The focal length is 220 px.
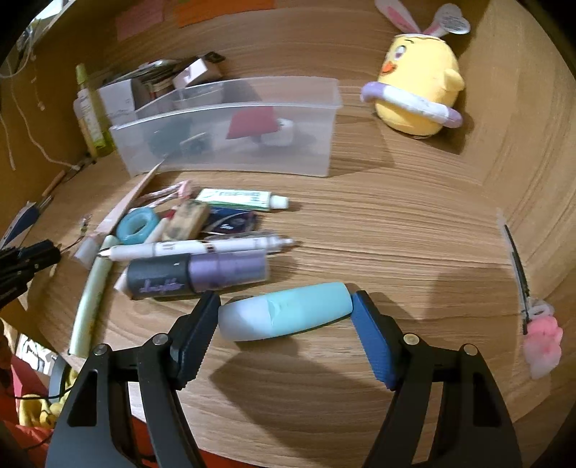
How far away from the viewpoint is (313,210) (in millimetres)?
175

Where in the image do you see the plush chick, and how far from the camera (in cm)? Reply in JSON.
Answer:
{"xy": [419, 97], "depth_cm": 19.3}

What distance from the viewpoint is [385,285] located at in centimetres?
12.8

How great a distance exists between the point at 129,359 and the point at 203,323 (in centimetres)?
3.8

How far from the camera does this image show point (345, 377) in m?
0.094

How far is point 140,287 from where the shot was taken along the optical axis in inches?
4.27

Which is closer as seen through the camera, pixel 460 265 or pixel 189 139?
pixel 460 265

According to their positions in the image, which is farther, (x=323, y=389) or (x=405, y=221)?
(x=405, y=221)

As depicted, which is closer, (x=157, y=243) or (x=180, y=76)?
(x=157, y=243)

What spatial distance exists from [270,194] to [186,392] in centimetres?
14.7

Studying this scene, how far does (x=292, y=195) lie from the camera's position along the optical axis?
0.188 m

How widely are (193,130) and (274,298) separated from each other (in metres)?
0.173

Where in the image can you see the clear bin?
(229,144)

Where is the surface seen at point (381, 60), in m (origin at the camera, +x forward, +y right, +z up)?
(0.280, 0.180, 0.329)

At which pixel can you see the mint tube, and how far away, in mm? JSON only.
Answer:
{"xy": [288, 317], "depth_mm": 105}

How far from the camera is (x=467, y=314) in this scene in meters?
0.106

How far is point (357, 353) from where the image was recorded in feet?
0.337

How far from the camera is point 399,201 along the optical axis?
179mm

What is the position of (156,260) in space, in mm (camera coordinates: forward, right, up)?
(117, -76, -12)

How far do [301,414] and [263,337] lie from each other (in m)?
0.045
